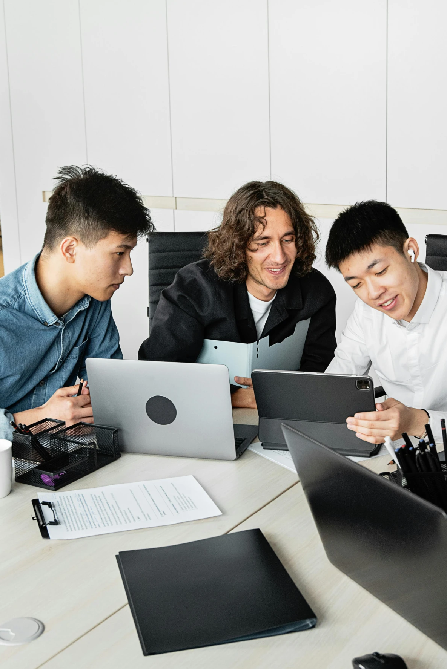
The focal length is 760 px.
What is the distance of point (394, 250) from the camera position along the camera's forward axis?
1.99 metres

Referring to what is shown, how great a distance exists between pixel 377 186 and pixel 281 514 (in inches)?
102

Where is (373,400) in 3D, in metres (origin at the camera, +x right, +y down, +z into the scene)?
(0.31, 0.14, 1.55)

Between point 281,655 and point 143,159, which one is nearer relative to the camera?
point 281,655

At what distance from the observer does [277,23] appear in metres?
3.86

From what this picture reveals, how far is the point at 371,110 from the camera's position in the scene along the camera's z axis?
3.63 meters

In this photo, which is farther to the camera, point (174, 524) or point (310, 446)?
point (174, 524)

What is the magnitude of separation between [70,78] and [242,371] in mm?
3329

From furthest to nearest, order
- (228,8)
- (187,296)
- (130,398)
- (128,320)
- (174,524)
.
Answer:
(128,320)
(228,8)
(187,296)
(130,398)
(174,524)

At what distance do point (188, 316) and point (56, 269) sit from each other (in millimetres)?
483

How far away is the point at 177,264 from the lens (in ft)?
9.63

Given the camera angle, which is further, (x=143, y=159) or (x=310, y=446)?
(x=143, y=159)

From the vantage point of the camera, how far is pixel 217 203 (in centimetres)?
424

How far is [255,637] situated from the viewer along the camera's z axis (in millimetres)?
1055

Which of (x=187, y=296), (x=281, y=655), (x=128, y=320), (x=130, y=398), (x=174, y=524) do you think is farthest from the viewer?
(x=128, y=320)

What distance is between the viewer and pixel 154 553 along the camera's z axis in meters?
1.26

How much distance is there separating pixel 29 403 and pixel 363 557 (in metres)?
1.18

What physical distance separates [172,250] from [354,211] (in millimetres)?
1071

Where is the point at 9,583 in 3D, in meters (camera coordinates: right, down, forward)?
(-0.34, 0.39, 1.20)

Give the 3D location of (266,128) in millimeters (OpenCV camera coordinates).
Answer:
(229, -1096, 4004)

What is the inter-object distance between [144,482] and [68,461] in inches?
7.3

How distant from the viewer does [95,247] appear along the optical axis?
1941 millimetres

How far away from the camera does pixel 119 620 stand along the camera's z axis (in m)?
1.10
